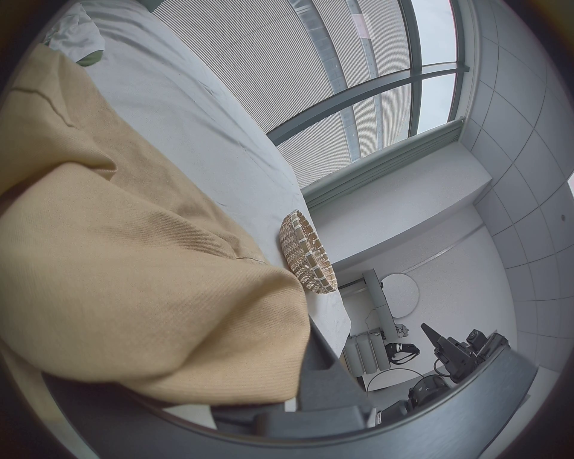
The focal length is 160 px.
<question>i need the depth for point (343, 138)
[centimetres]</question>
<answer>133.3 cm</answer>
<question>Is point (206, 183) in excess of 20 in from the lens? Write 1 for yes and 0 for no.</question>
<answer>0</answer>
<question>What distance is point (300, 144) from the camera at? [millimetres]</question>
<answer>1322 mm</answer>
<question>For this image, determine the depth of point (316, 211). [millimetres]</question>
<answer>2087 mm</answer>
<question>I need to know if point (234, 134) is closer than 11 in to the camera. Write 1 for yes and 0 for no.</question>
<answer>0</answer>
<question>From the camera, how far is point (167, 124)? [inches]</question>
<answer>8.3 in</answer>
